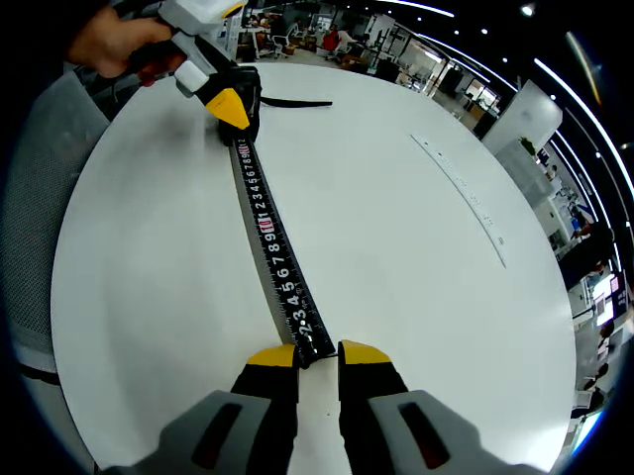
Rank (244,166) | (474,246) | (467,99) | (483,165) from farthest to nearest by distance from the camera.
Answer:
(467,99)
(483,165)
(474,246)
(244,166)

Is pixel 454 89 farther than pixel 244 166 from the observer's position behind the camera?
Yes

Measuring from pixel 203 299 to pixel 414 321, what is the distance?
0.163 metres

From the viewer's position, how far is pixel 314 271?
154 millimetres

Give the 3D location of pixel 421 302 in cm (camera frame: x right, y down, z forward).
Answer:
(8.9, 5.0, 16.4)

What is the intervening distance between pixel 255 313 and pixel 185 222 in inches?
3.71

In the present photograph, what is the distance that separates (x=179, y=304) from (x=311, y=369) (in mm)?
99

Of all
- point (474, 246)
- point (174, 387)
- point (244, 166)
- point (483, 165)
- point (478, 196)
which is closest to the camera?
point (174, 387)

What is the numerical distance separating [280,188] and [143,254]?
13.6 cm

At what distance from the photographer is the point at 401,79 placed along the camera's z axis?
351.3 cm

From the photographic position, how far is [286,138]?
228 millimetres

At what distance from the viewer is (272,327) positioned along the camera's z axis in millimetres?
127

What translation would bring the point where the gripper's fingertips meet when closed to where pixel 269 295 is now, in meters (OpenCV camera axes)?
(-0.037, -0.029, 0.009)

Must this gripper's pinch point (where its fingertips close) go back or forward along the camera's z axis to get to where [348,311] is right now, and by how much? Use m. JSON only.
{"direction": "forward", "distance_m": 0.020}

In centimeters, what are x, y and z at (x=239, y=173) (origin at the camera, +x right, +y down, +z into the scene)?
(-7.5, -6.7, 17.5)

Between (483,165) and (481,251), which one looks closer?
(481,251)

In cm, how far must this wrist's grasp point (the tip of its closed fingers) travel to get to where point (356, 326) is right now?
2.8

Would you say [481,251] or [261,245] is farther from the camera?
[481,251]

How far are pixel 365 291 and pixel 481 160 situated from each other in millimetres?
617

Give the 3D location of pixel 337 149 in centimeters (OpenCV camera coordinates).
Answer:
(2.1, -11.9, 23.9)

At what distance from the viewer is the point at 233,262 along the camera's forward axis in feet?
0.465

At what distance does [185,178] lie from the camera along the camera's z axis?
166 millimetres

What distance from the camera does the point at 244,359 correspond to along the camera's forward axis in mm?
112

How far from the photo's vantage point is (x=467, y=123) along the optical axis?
3.691m

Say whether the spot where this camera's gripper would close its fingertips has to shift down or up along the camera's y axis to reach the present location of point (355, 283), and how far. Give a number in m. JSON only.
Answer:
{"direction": "up", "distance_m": 0.033}

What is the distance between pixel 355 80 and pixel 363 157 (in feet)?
1.467

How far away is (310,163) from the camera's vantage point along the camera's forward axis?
213 mm
